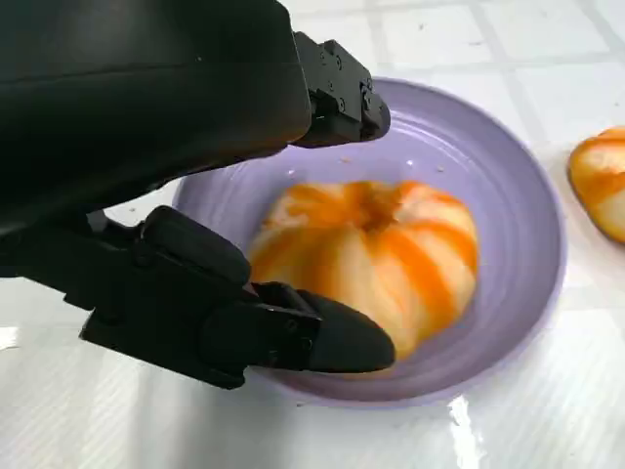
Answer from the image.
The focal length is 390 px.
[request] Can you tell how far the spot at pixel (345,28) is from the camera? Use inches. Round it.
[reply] 13 inches.
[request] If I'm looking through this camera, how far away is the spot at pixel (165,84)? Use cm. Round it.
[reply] 6 centimetres.
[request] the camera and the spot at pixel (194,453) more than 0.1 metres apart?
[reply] Yes.
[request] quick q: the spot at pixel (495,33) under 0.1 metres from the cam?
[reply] No.
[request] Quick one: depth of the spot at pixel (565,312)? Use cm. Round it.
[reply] 19 centimetres.
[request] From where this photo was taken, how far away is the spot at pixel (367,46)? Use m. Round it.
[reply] 0.31 metres.
